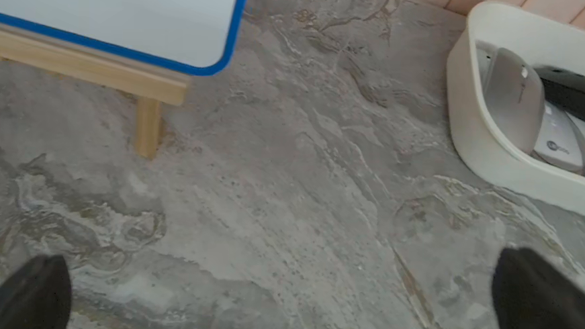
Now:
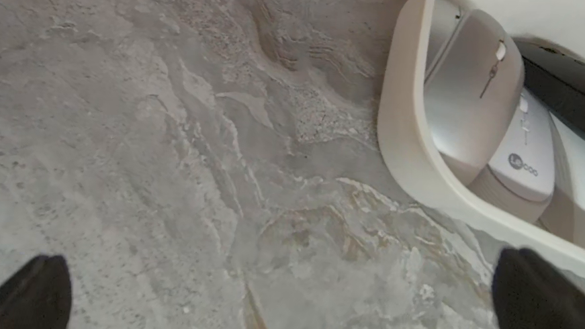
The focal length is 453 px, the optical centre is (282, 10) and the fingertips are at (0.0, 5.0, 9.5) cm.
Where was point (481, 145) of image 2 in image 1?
[527, 134]
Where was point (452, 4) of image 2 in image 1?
[481, 49]
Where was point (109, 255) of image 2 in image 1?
[303, 236]
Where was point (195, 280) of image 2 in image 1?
[360, 248]
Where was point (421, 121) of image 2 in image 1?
[491, 123]
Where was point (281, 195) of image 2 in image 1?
[400, 190]
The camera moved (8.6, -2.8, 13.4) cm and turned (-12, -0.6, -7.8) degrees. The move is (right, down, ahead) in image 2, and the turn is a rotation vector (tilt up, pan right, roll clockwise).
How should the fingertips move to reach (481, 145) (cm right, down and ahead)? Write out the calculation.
Same point in image 1: (527, 134)
Lens distortion: small
With the camera's turn undone = (527, 134) rotated by (12, 0.6, 7.8) degrees = (511, 68)
Shift in y = 68 − 145 = -77 px
Pixels from centre = 68 − 10 = 58 px
Depth = (focal length × move down − pixels from centre × move ahead) ÷ shift = (453 × (-2.8) − 58 × 13.4) ÷ (-77) = (-1268.4 − 777.2) ÷ (-77) = -2045.6 ÷ (-77) = 26.6 cm
Right of the camera ≈ 11.7 cm
Down from the camera ≈ 7.4 cm
Offset = (right, down, depth) − fingertips = (11.7, 7.4, 26.6) − (0.0, 5.0, 9.5) = (11.7, 2.4, 17.1) cm
Between the fingers? no
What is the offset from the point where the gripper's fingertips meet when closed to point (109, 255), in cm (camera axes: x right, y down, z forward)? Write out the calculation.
Same point in image 1: (303, 236)
Lens distortion: small
With the camera's turn undone = (303, 236) rotated by (12, 0.6, 7.8) degrees = (284, 129)
Shift in x = 284 − 109 = 175 px
Pixels from centre = 284 − 282 = 2 px
Depth = (focal length × move right − pixels from centre × move ahead) ÷ shift = (453 × 8.6 − 2 × 13.4) ÷ 175 = (3895.8 − 26.8) ÷ 175 = 3869 ÷ 175 = 22.1 cm
Right of the camera ≈ -8.5 cm
Down from the camera ≈ 11.2 cm
Offset = (right, down, depth) − fingertips = (-8.5, 11.2, 22.1) − (0.0, 5.0, 9.5) = (-8.5, 6.2, 12.6) cm
Between the fingers? no
